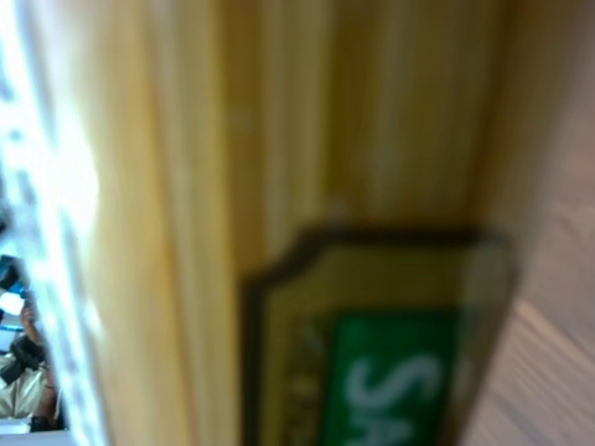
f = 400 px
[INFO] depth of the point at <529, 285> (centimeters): 34.6
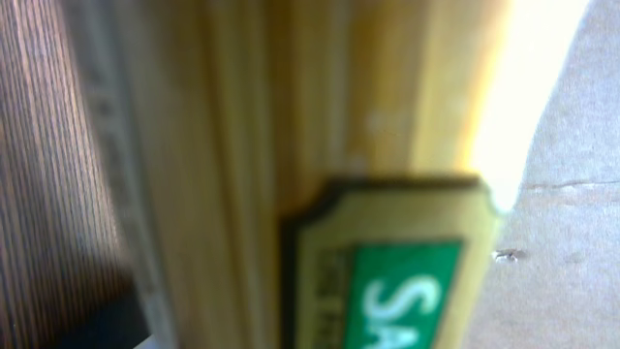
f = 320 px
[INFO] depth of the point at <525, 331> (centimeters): 20.6
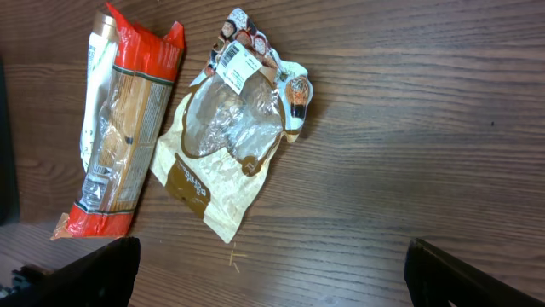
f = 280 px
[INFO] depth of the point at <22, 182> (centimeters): 49.4
